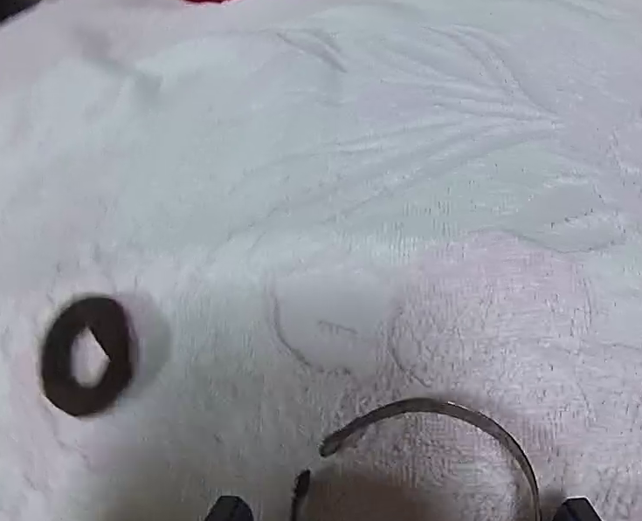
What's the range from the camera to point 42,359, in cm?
About 18.3 cm.
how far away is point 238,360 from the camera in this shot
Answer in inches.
About 6.4 in.
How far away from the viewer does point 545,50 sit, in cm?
About 25.0 cm.
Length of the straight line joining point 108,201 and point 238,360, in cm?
About 14.2 cm.
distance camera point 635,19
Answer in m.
About 0.264 m.
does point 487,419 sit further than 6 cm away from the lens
Yes.
